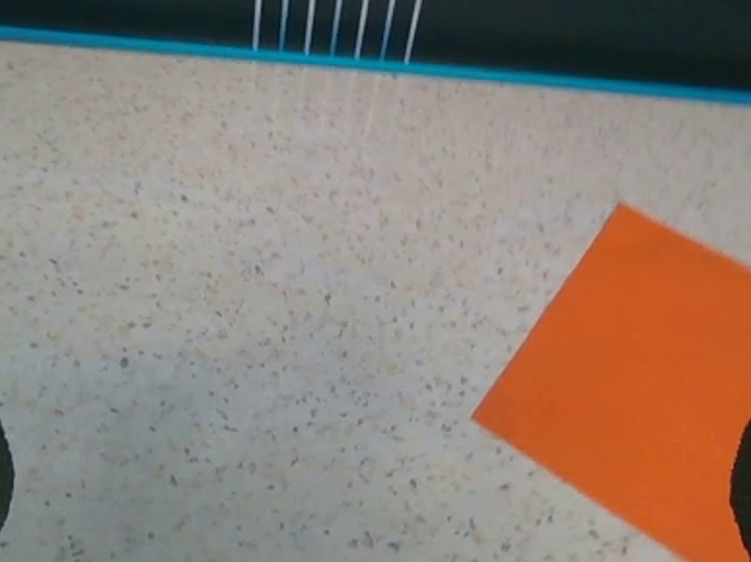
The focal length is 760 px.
Operator question: is the orange paper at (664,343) on the right of the gripper? Reply YES or NO. Answer: YES.
Estimate how much forward motion is left before the fingertips draw even with the orange paper. [millimeters] Answer: 224 millimeters.
